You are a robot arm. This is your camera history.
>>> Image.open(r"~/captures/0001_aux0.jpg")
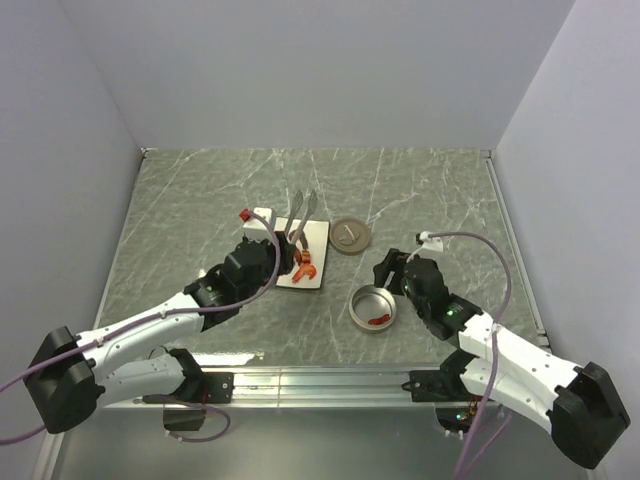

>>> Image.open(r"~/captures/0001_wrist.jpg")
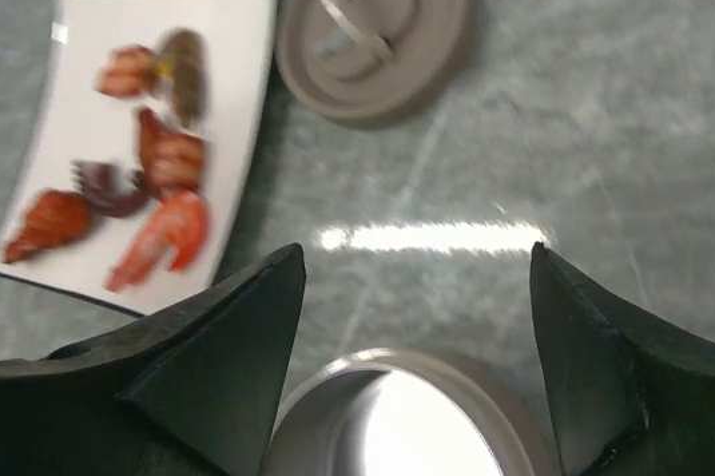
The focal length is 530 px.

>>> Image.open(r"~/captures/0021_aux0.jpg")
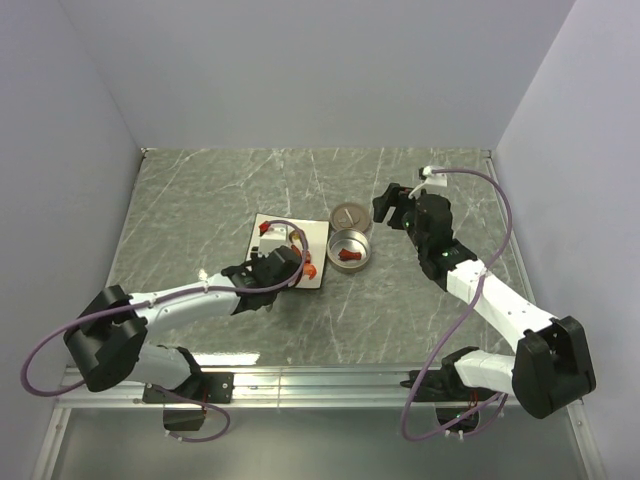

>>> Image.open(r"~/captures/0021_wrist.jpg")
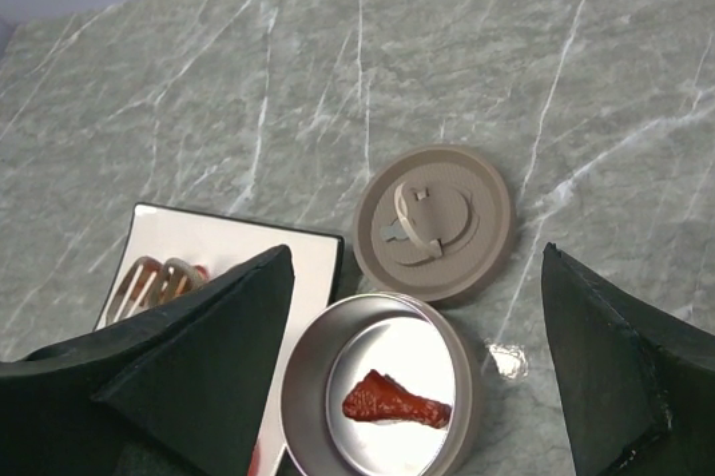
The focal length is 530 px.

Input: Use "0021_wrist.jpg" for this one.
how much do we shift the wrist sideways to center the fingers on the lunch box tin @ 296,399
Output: Left: 7.8 centimeters.
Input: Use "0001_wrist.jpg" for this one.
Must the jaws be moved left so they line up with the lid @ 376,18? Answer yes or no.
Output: Yes.
